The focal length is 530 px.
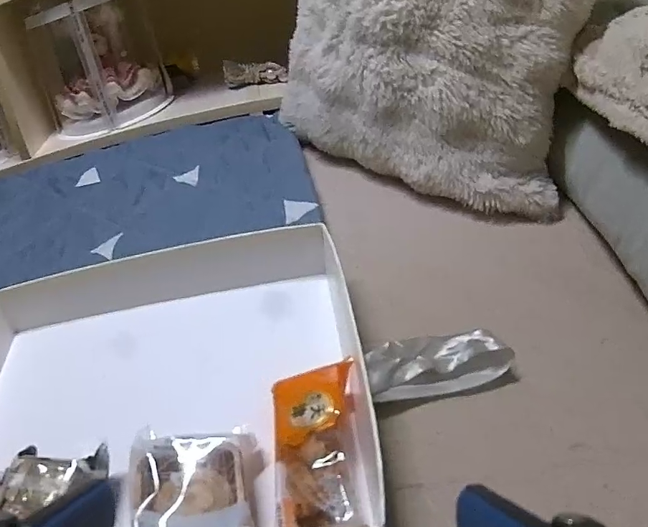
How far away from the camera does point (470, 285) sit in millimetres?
459

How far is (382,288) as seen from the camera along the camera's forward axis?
1.512 feet

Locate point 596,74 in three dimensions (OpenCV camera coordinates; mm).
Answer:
(254, -188, 436)

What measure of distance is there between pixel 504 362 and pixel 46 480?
1.062ft

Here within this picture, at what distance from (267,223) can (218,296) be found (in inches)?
4.03

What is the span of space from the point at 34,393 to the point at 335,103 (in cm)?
42.4

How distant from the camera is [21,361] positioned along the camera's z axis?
42.0 centimetres

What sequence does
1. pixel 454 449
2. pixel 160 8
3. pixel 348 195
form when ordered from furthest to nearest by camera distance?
pixel 160 8 > pixel 348 195 > pixel 454 449

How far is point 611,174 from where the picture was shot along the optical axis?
0.455 m

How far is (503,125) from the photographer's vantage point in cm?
49.3

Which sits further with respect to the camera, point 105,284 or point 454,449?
point 105,284

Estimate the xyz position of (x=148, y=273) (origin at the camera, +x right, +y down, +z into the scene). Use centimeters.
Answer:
(-15.0, 0.5, 44.3)

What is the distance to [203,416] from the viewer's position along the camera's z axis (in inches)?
13.84

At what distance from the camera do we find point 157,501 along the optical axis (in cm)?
26.3

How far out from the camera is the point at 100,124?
0.739 meters

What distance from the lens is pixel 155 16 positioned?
85.5 cm

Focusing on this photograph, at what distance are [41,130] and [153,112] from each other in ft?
0.616

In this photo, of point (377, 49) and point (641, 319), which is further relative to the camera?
point (377, 49)

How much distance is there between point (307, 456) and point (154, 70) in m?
0.686

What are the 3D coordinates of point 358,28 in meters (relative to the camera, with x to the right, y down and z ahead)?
(0.038, -0.246, 0.517)

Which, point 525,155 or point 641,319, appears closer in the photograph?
point 641,319

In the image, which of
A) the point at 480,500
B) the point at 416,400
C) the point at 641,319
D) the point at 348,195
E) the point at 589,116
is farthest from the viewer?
the point at 348,195

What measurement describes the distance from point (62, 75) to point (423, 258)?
0.615 meters
